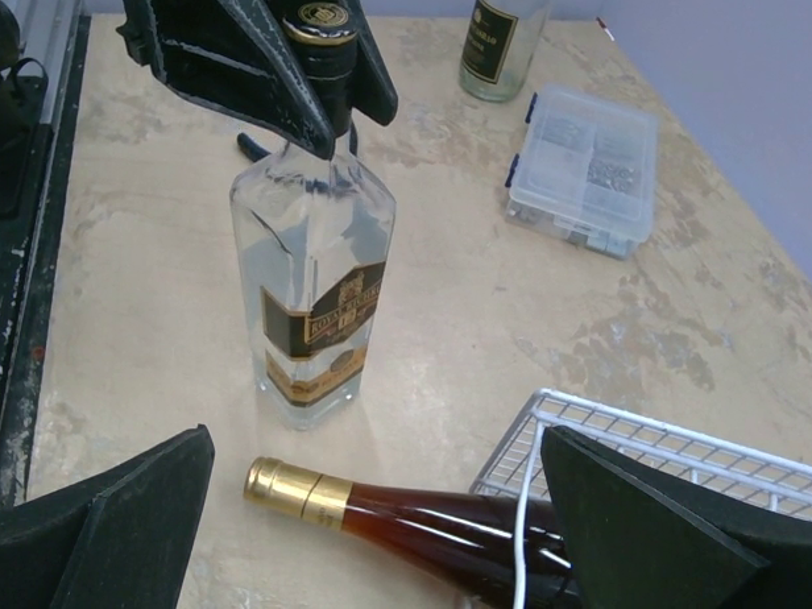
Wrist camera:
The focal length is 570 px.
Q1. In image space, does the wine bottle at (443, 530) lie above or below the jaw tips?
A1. Below.

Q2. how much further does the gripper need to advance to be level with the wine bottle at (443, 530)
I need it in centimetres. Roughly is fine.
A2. Approx. 7cm.

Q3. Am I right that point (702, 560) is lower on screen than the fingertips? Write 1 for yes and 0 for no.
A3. 1.

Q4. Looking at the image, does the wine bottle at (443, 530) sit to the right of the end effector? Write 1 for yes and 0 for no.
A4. 1

